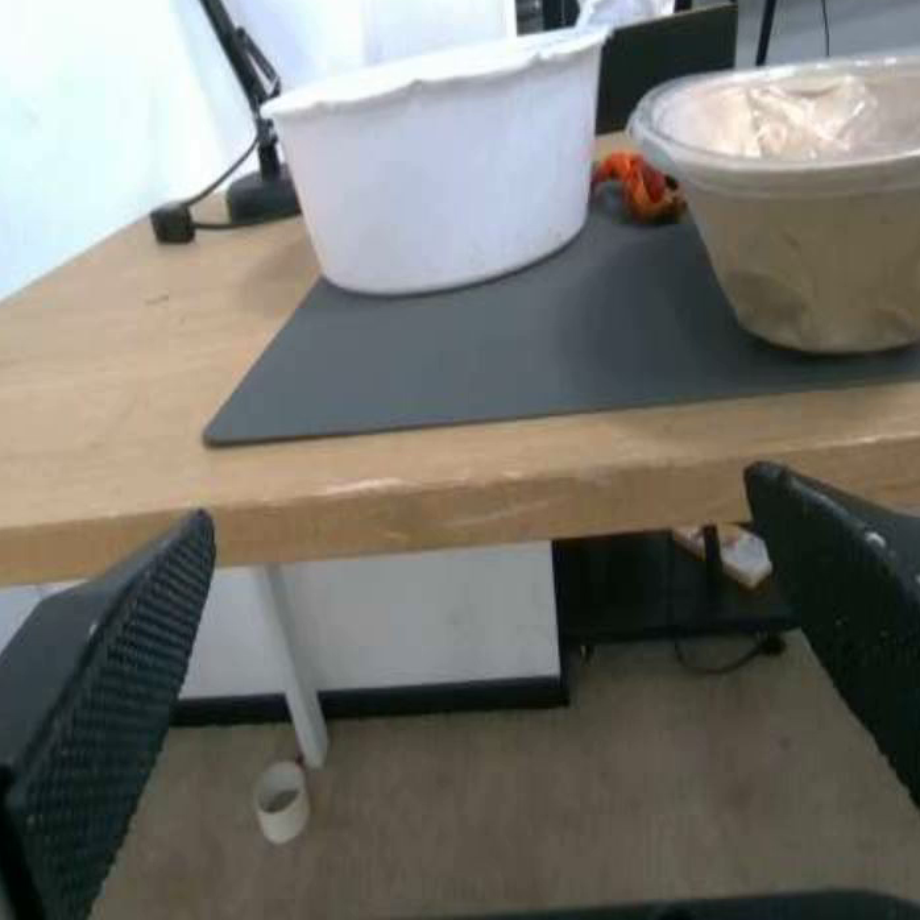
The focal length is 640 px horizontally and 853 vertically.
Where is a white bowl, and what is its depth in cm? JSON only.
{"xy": [436, 164], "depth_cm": 33.7}
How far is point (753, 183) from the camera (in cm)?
18.7
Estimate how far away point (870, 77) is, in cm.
30.5
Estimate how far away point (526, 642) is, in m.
1.10
